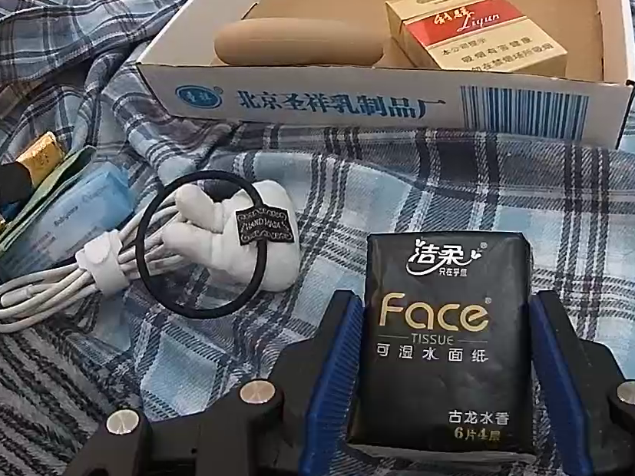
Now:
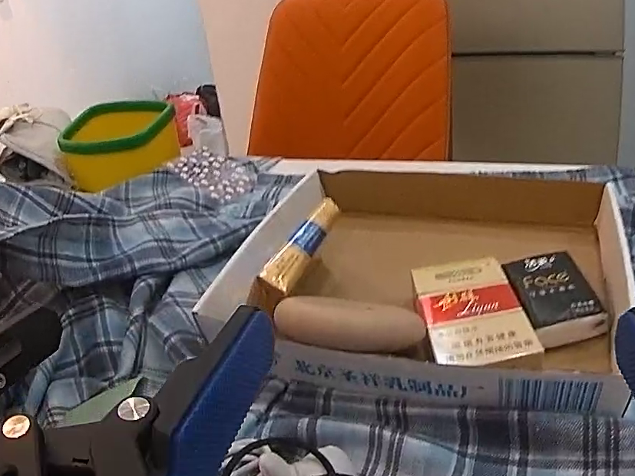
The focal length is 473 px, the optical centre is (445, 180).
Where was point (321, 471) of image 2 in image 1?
[247, 204]
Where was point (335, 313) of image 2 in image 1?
[274, 26]
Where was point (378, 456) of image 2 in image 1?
[322, 191]
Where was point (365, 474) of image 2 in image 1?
[306, 213]
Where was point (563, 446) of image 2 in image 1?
[540, 177]
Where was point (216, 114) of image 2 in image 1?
out of view
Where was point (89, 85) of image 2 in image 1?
out of view
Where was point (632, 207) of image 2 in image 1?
out of view
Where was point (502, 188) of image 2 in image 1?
out of view
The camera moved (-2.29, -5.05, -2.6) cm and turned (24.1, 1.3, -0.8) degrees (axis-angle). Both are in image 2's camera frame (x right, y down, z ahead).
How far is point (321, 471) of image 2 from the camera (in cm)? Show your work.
Match in image 1: (247, 204)
Lens distortion: too large to triangulate
Depth by eye: about 16.8 cm
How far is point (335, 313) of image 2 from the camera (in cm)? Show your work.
Match in image 1: (274, 26)
Lens distortion: too large to triangulate
Depth by eye: about 21.9 cm
